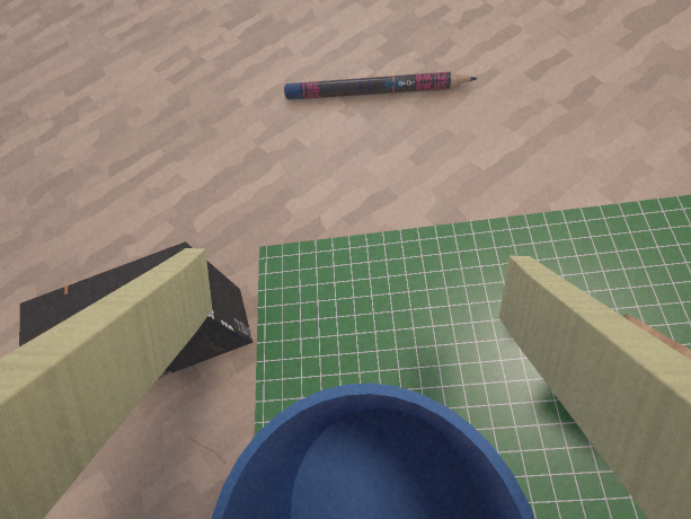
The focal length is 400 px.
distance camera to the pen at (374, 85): 26.0 centimeters
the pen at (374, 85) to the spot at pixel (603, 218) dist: 15.7 centimeters
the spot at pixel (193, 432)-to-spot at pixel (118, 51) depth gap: 12.6 centimeters
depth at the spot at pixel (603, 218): 21.2 centimeters
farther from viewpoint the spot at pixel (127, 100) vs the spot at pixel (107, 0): the spot at pixel (107, 0)
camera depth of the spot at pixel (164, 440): 19.9 centimeters
